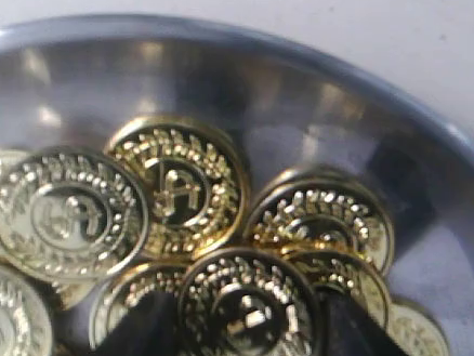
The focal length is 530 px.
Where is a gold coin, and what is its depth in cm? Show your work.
Pixel: (187, 160)
Endpoints: (157, 116), (211, 250)
Size in the image = sqrt((211 - 157)**2 + (250 - 116)**2) = 144 px
True size ~ 3.2 cm
Depth = focal length * true size / size in the image = 530 * 3.2 / 144 = 11.8 cm
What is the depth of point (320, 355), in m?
0.118
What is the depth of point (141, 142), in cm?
11.3
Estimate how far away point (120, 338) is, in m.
0.093
